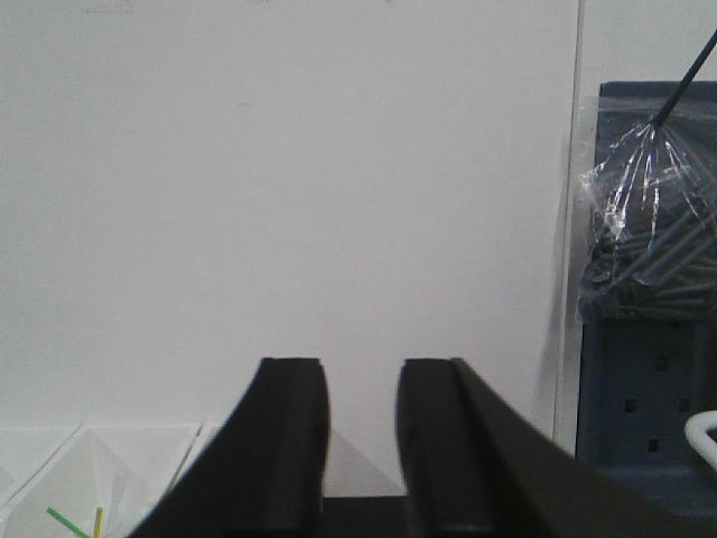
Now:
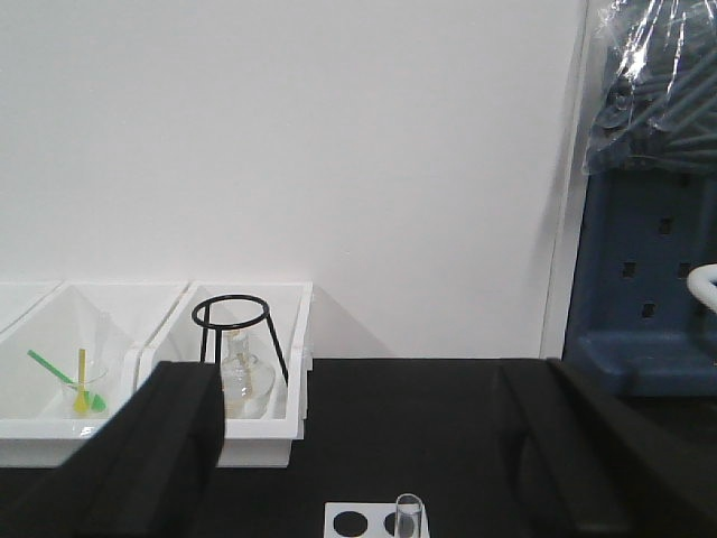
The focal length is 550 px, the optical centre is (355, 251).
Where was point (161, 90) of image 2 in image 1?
[183, 248]
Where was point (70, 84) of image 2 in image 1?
[100, 245]
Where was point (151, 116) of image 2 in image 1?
[173, 270]
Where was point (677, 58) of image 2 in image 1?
[654, 220]
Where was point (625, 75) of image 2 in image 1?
[607, 235]
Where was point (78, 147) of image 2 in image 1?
[104, 300]
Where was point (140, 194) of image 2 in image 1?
[159, 341]
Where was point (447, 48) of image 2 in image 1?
[443, 206]
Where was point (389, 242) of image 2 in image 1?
[396, 381]
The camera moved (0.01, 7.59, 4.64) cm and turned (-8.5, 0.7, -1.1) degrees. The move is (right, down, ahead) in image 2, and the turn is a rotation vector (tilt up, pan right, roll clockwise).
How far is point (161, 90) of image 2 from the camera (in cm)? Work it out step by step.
In image 1: (183, 248)
Lens distortion: small
With the camera's turn undone = (183, 248) rotated by (8.5, -0.7, 1.1) degrees = (174, 162)
Shift in y = 162 - 90 = 72 px
Pixels from centre = 162 - 251 = -89 px
Depth = (focal length * move down - pixels from centre * move ahead) / shift = (550 * 7.59 - (-89) * 4.64) / 72 = (4174.5 - (-412.96)) / 72 = 4587.46 / 72 = 63.7 cm
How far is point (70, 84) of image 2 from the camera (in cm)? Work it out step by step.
In image 1: (100, 245)
Lens distortion: small
With the camera's turn undone = (100, 245) rotated by (8.5, -0.7, 1.1) degrees = (89, 157)
Shift in y = 157 - 84 = 73 px
Pixels from centre = 157 - 251 = -94 px
Depth = (focal length * move down - pixels from centre * move ahead) / shift = (550 * 7.59 - (-94) * 4.64) / 73 = (4174.5 - (-436.16)) / 73 = 4610.66 / 73 = 63.2 cm
